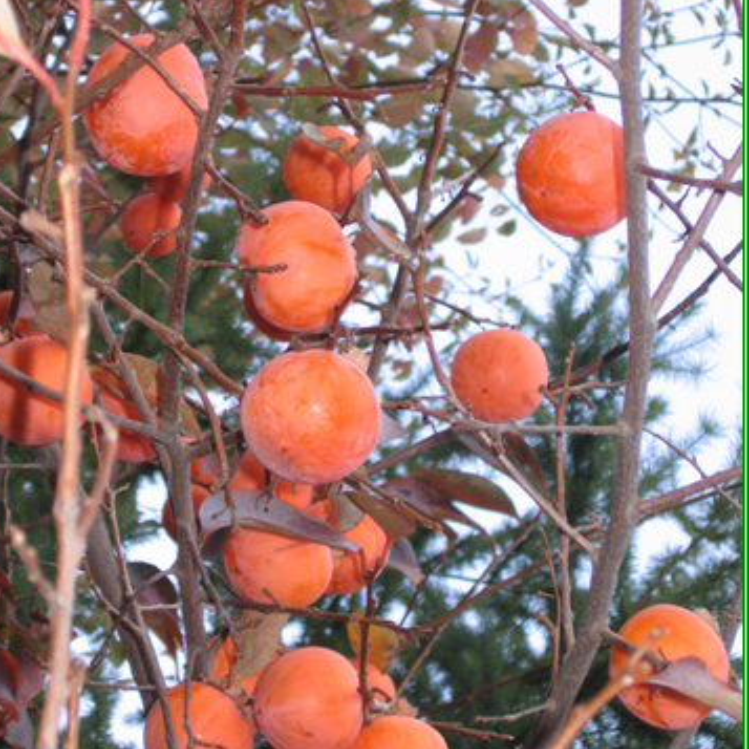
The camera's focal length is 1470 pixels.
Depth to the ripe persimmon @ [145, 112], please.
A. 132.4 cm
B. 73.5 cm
B
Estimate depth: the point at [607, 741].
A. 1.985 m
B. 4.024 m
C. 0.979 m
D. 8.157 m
C
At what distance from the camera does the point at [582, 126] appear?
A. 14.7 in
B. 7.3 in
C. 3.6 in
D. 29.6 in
D
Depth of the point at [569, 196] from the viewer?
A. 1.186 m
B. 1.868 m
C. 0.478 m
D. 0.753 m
D
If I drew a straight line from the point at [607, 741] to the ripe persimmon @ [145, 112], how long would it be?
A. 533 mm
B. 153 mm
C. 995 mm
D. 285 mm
A
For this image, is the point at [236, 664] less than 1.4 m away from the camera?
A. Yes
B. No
A
